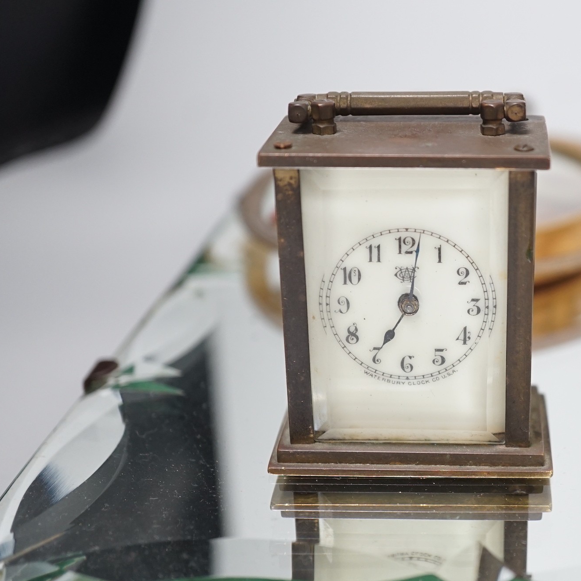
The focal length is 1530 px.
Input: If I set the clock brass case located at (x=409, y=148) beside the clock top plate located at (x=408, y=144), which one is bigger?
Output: The clock brass case.
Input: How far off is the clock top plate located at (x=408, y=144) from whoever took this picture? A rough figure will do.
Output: ~31 centimetres.
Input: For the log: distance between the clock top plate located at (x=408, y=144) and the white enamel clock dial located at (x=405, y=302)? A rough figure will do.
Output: ~4 centimetres.
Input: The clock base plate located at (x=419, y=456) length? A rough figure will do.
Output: ~6 centimetres.
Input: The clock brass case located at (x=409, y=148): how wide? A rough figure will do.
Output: ~5 centimetres.
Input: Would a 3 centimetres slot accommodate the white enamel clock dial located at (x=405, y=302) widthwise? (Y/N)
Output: N.
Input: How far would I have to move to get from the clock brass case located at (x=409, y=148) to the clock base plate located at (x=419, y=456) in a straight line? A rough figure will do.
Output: ~7 centimetres.
